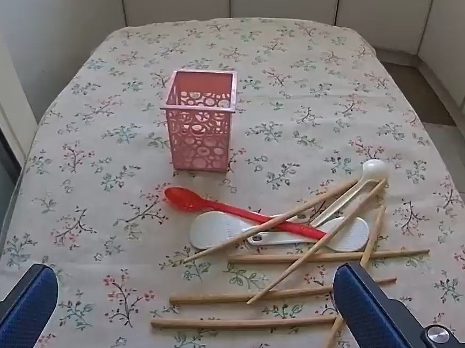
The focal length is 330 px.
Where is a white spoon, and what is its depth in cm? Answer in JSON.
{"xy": [373, 169], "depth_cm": 39.3}
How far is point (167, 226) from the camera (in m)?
0.361
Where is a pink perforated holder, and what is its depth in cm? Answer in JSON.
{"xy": [201, 127], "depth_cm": 36.4}
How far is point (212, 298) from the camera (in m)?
0.300
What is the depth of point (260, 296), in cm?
29.5
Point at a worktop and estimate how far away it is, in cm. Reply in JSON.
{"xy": [303, 73], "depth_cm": 56.5}
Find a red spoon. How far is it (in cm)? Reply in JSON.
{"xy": [239, 210], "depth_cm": 36.0}
